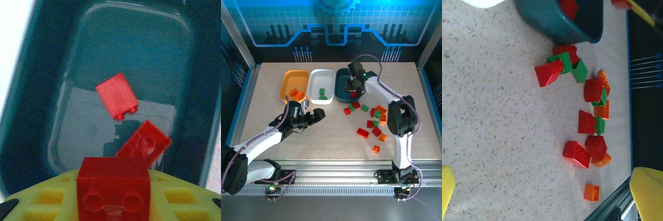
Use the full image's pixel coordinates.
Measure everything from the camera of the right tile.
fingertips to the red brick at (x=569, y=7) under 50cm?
yes

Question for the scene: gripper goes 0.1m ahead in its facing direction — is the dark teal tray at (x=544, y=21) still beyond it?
yes

